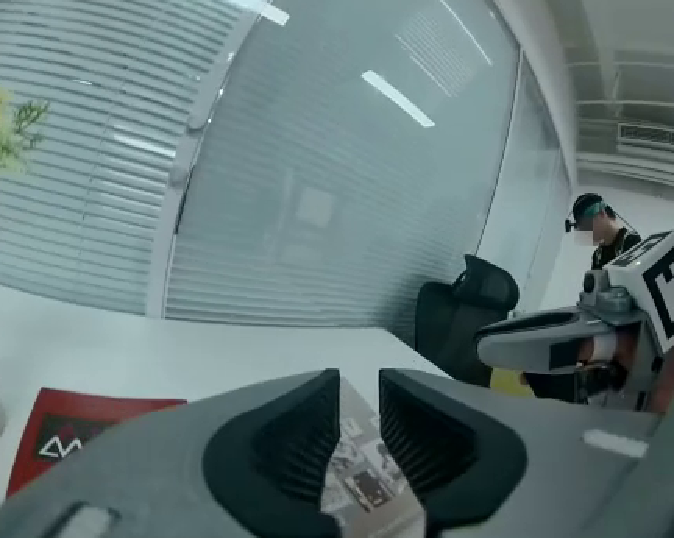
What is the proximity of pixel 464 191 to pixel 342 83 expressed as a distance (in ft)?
1.934

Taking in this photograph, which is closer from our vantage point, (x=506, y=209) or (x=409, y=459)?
(x=409, y=459)

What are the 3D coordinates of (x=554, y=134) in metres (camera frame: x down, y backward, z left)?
(-1.021, -1.220, -1.655)

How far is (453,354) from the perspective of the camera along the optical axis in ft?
2.429

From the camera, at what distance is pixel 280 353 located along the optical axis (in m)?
0.461

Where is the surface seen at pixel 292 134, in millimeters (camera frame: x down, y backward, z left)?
(-282, -451, 97)

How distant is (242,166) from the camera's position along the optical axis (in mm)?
426

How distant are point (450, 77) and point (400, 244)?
1.972ft

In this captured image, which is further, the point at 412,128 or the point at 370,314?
the point at 370,314

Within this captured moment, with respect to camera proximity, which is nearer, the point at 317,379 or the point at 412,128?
the point at 317,379

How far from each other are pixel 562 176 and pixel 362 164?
229.2cm

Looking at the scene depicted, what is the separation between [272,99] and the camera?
0.404 m

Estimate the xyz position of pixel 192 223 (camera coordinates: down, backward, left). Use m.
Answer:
(-0.084, -0.413, 0.278)

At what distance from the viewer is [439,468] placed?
6.0 cm

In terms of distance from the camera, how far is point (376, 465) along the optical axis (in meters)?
0.224

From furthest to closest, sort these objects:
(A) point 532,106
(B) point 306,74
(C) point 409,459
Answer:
(A) point 532,106 > (B) point 306,74 > (C) point 409,459

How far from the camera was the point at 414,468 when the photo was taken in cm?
7.2

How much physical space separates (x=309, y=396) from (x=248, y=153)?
46.7 cm

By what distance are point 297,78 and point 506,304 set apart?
998 mm

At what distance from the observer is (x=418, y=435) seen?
2.79 inches

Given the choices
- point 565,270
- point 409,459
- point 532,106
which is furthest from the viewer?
point 565,270

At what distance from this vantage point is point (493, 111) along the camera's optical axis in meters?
0.756

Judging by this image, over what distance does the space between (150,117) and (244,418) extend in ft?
1.626
